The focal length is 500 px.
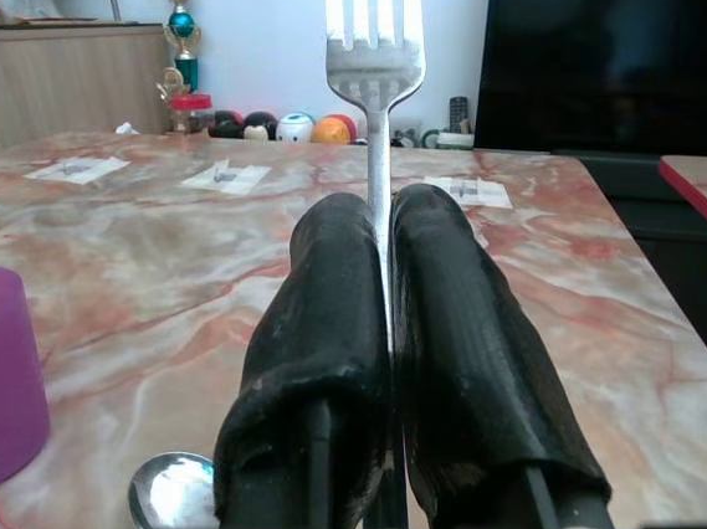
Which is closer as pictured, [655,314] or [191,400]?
[191,400]

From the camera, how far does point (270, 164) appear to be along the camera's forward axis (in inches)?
27.29

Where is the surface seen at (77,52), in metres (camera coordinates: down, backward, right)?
(-0.459, -1.068, -0.599)

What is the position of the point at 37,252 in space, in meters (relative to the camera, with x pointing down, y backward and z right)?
(-0.011, -0.447, -0.284)

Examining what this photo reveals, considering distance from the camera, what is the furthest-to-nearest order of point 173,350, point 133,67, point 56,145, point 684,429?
point 133,67 > point 56,145 > point 173,350 > point 684,429

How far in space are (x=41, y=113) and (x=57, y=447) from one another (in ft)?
3.203

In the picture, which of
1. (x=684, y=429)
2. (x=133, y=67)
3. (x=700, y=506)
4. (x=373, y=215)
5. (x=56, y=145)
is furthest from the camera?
(x=133, y=67)

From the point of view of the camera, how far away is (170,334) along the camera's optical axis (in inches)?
13.02

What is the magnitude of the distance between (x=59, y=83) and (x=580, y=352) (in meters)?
1.128

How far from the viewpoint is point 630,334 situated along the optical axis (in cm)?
33.2

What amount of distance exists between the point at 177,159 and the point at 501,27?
71.4 cm

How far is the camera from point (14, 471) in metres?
0.230

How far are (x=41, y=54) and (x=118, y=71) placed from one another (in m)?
0.212

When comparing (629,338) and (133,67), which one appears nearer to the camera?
(629,338)

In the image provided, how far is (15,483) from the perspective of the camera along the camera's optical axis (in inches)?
9.02

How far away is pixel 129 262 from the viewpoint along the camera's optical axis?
0.427 meters

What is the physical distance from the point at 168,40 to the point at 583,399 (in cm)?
139.6

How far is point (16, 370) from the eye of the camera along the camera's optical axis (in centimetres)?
21.7

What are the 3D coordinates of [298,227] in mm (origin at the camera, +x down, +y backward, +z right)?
(-7, -91, -10)

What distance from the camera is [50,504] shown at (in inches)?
8.65

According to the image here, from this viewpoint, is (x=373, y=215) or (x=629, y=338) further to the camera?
(x=629, y=338)

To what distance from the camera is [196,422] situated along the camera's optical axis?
26.1 cm

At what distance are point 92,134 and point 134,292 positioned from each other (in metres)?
0.625
